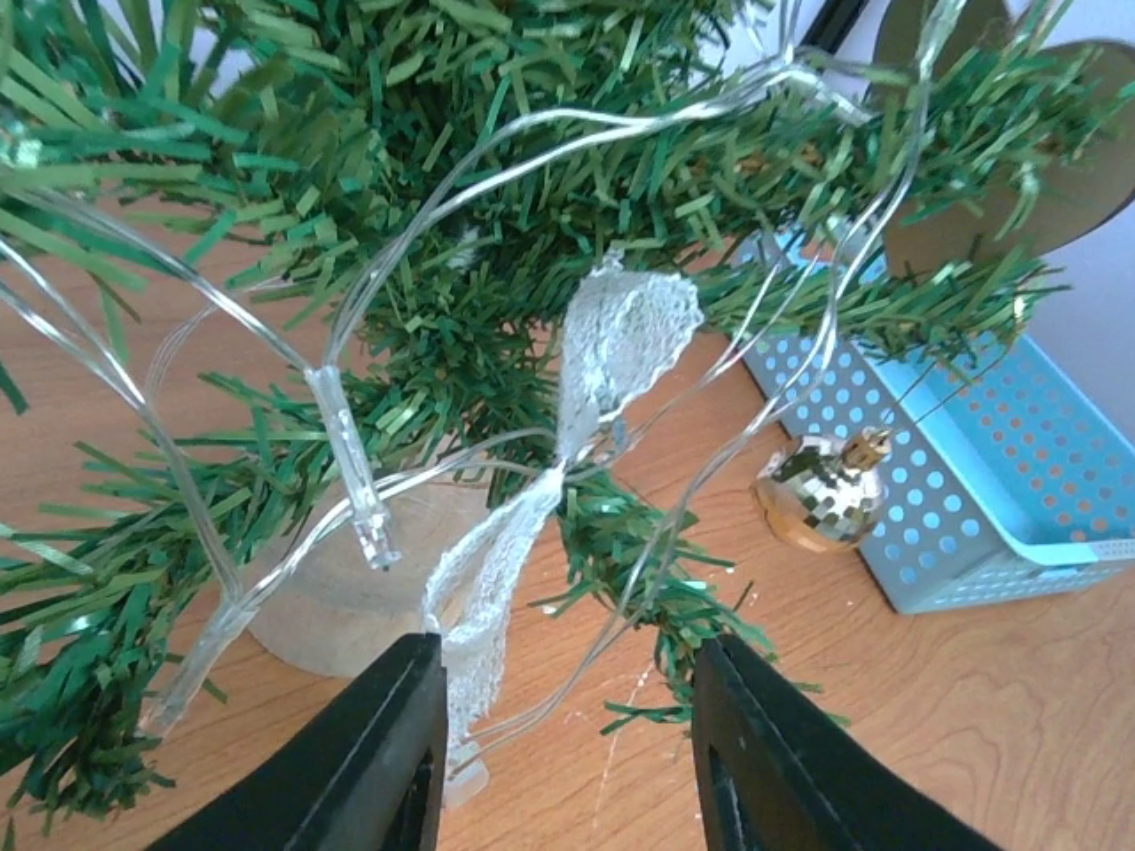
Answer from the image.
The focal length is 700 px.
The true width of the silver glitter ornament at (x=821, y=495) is four centimetres.
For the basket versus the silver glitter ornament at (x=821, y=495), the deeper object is the basket.
